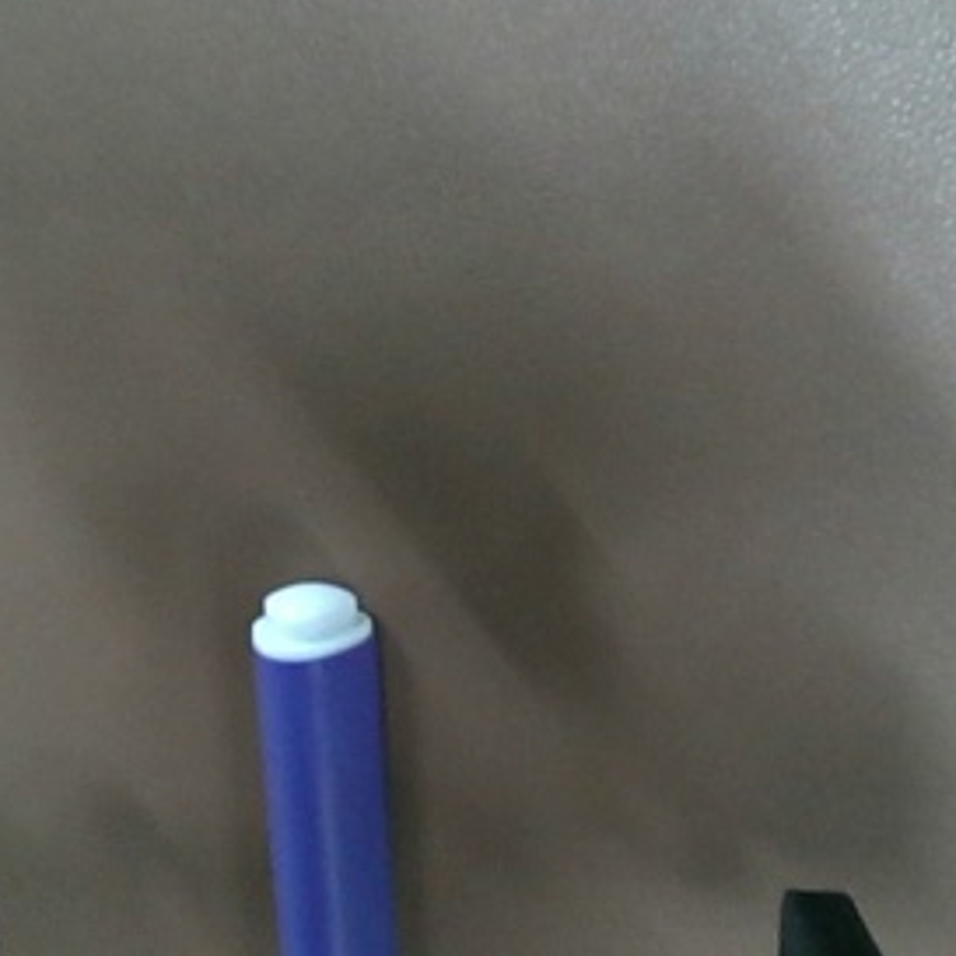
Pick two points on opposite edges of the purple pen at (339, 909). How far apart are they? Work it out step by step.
Real span ≈ 1.5 cm
Edge pixels: (277, 914), (393, 905)
Apparent span = sqrt((393 - 277)^2 + (914 - 905)^2) = 116 px
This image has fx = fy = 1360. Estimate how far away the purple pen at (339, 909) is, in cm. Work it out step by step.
Distance = focal length * real span / apparent span = 1360 * 1.5 / 116 = 17.6 cm
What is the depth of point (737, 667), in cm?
16.8
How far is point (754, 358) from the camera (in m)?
0.160
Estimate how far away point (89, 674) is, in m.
0.183
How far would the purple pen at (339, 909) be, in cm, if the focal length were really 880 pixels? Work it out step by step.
Distance = focal length * real span / apparent span = 880 * 1.5 / 116 = 11.4 cm
